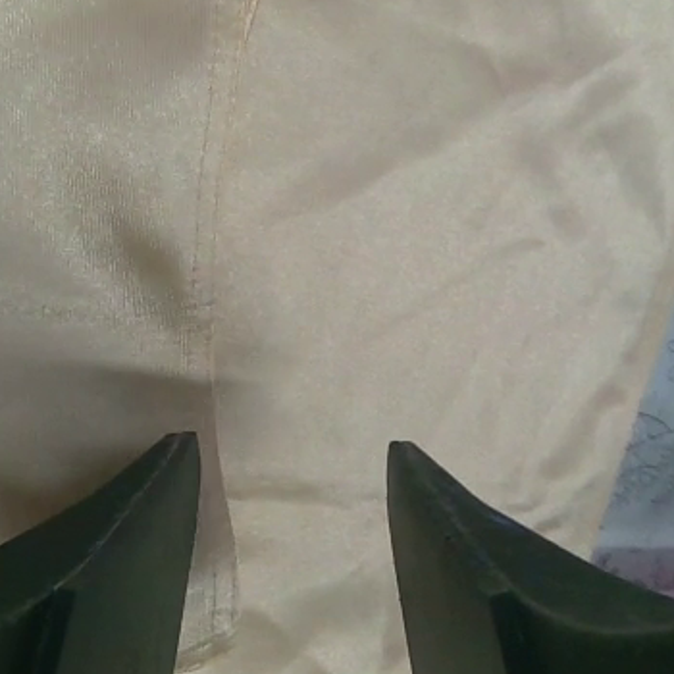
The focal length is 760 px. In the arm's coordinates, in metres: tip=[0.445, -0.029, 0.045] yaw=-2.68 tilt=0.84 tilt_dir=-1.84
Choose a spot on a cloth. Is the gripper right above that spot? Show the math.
Cloth: at (314, 181)
Where the gripper would land: (230, 421)
Gap right in the picture ≈ 0.022 m
Gap up in the picture ≈ 0.051 m
Picture right, in the arm's axes = (cos(yaw), sin(yaw)) = (cos(-2.68), sin(-2.68)) = (-0.895, -0.445)
Picture up, in the arm's axes = (-sin(yaw), cos(yaw)) = (0.445, -0.895)
Move = gap right × picture right + gap up × picture up = 0.022 × (-0.895, -0.445) + 0.051 × (0.445, -0.895) = (0.003, -0.055) m
Goal = tip + move = (0.445, -0.029) + (0.003, -0.055) = (0.448, -0.084) m
Distance to move = √(0.003² + (-0.055)²) = 0.055 m
Lined up (within 0.02 m)? 0.055 ≥ 0.02, so no
